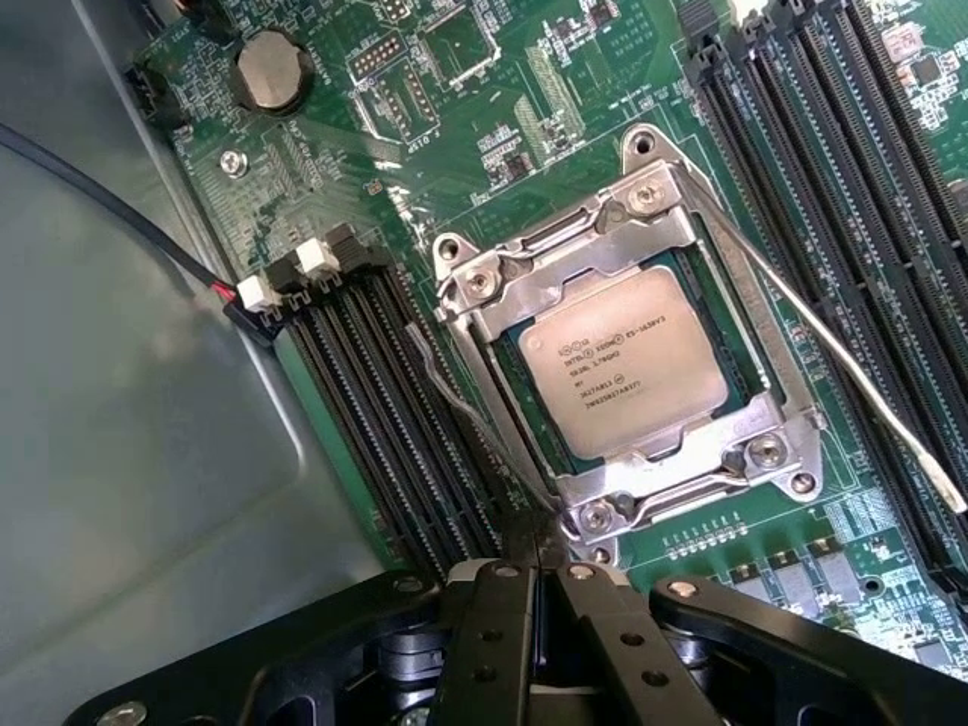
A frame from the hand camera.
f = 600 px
the cpu, width
I need it in cm.
4.3
How far is the thin metal lever @ (443, 387) from the metal retention bracket @ (498, 288) (cm)?
3.2
